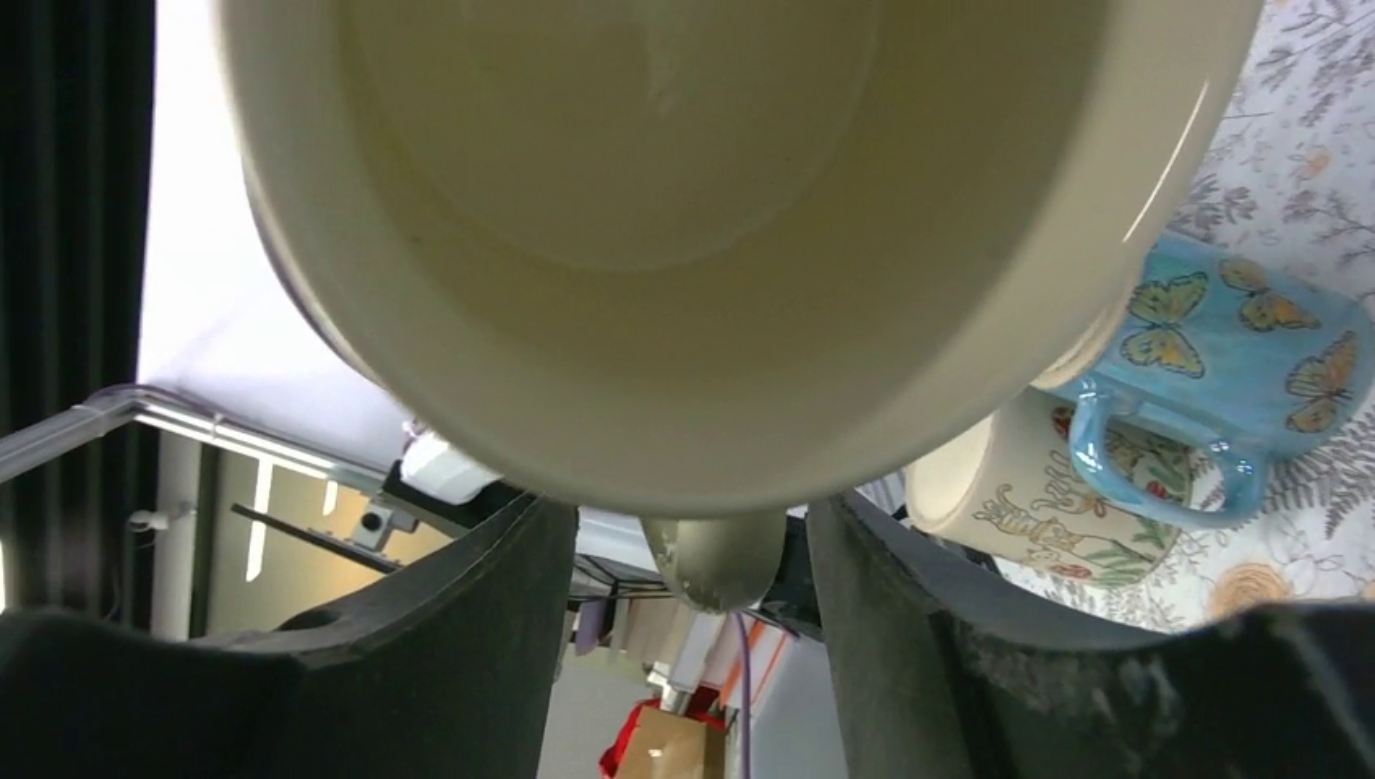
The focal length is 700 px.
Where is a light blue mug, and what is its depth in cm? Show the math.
Position in the image: (1234, 369)
Endpoints: (1121, 505), (1293, 277)
Apparent span = √((1293 − 1121)² + (505 − 277)²) = 286 px
Physical span ≈ 12.0 cm
Distance from the camera = focal length × physical span / apparent span = 700 × 12.0 / 286 = 29.4 cm
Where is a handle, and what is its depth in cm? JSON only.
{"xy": [1244, 466], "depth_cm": 30.5}
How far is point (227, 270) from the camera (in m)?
0.847
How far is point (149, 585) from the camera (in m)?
2.889
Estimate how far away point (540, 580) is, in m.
0.115
